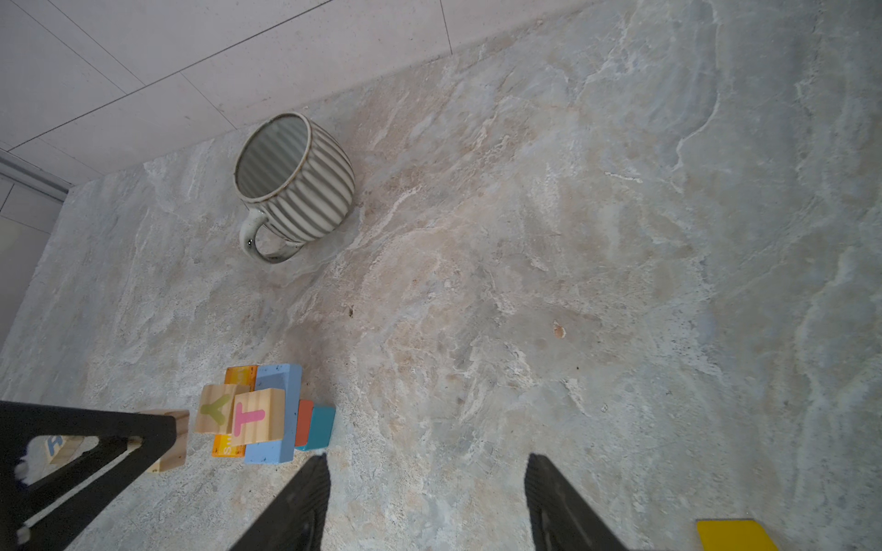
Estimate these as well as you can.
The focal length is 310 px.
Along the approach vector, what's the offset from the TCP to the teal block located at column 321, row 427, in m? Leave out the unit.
0.117

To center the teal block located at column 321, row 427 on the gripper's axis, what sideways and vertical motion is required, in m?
0.080 to the left, 0.110 down

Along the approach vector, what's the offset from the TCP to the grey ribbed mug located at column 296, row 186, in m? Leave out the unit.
0.204

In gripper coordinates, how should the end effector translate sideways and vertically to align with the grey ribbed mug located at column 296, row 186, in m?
0.102 to the left, 0.049 up

